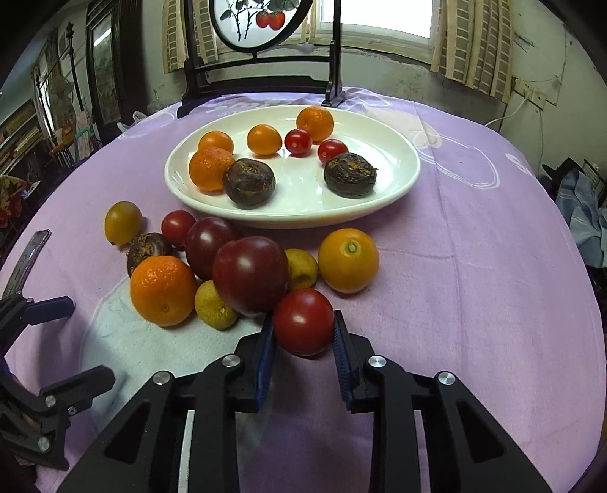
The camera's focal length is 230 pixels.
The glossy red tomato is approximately 28 millimetres in width.
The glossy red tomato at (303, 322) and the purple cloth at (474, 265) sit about 148 millimetres from each other.
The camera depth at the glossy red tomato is 101 millimetres.
